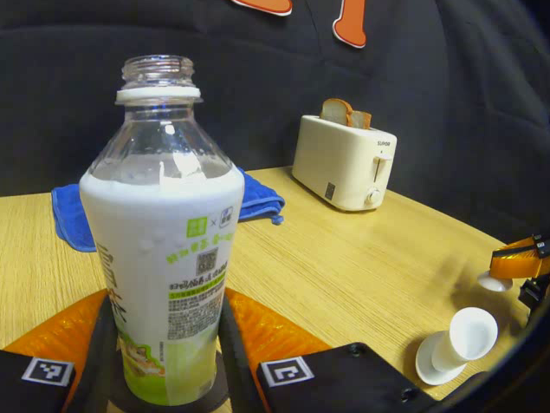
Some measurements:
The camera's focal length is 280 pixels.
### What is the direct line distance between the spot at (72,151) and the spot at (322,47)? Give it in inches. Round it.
23 inches

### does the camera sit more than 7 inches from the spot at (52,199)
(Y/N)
Y

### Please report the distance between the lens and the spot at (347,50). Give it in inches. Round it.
24 inches

